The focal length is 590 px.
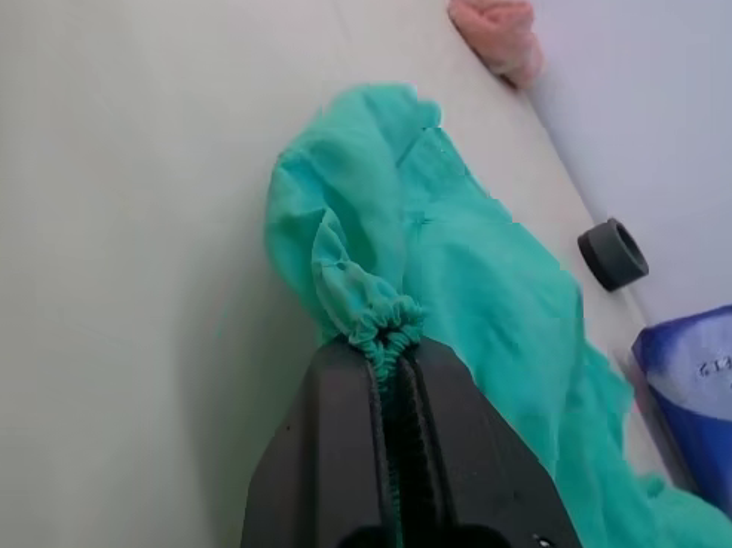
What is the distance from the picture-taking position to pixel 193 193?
0.661ft

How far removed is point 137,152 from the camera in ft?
0.63

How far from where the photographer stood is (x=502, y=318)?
153mm

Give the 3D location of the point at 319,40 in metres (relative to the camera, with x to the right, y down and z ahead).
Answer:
(-0.029, -0.144, 0.364)

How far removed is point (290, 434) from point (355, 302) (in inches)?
1.16

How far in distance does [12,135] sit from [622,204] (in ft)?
2.01

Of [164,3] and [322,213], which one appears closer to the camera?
[322,213]

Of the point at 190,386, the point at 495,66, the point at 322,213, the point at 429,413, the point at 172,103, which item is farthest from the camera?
the point at 495,66

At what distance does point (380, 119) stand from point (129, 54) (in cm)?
10.9

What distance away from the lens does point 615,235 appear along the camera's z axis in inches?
21.48

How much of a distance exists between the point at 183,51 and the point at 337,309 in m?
0.19

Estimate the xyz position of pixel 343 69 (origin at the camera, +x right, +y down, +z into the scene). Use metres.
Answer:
(-0.014, -0.127, 0.366)

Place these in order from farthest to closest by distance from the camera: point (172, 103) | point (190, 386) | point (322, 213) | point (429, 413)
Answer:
point (172, 103)
point (190, 386)
point (322, 213)
point (429, 413)

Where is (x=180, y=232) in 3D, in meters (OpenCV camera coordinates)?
(-0.061, -0.014, 0.187)

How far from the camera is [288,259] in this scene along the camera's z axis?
0.378ft

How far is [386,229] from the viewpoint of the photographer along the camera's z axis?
12.3cm

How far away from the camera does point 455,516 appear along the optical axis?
61 mm

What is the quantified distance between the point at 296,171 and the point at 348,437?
7.4 centimetres

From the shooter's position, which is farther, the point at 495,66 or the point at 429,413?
the point at 495,66

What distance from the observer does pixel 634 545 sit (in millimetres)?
236

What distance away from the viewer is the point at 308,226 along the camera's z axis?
11.6 cm
